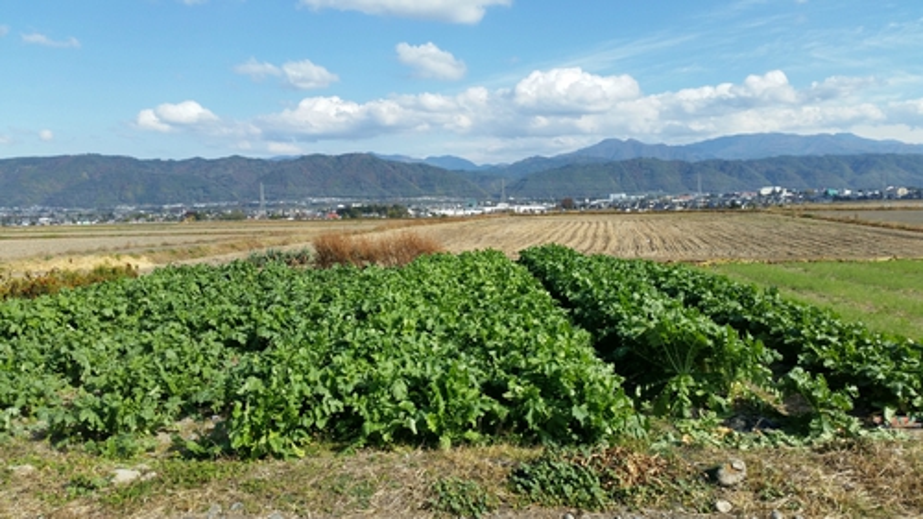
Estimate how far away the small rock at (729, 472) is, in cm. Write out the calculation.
Opposite edges: (715, 473), (747, 473)
Physical size ≈ 27.4 cm
Size in the image = 747 − 715 = 32 px
Focal length ≈ 660 px
Distance = focal length × physical size ÷ size in the image = 660 × 27.4 ÷ 32 = 565.1 cm
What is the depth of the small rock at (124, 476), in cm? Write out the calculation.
Opposite edges: (112, 477), (140, 475)
Physical size ≈ 26.0 cm
Size in the image = √((140 − 112)² + (477 − 475)²) = 28 px
Distance = focal length × physical size ÷ size in the image = 660 × 26.0 ÷ 28 = 612.9 cm
